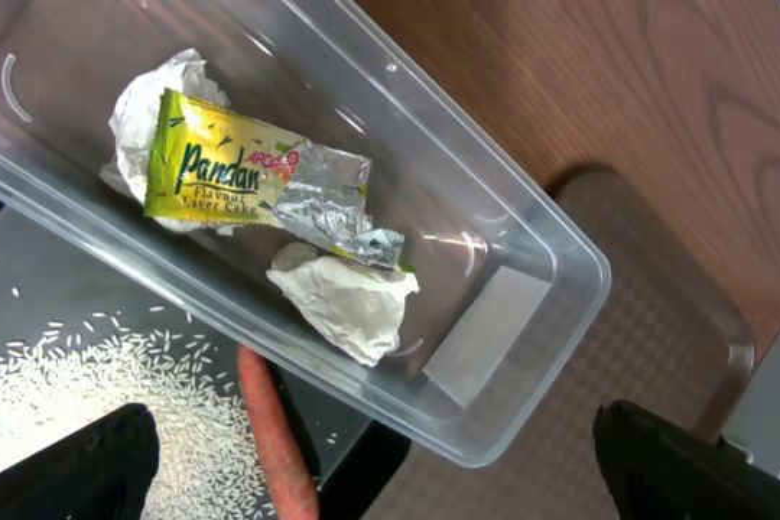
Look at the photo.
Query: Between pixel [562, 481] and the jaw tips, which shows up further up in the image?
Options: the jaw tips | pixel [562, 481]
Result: the jaw tips
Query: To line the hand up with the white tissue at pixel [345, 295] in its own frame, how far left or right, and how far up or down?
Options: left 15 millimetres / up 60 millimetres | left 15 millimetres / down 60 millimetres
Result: left 15 millimetres / down 60 millimetres
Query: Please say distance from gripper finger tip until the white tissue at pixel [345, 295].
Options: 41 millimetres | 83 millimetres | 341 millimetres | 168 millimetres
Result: 168 millimetres
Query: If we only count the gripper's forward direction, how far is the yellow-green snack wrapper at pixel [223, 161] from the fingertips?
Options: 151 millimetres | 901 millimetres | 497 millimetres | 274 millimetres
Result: 151 millimetres
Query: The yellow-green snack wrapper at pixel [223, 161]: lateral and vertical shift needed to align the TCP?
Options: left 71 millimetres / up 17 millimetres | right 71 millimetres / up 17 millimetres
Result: left 71 millimetres / up 17 millimetres
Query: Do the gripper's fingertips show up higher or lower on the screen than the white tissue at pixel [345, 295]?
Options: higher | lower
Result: lower
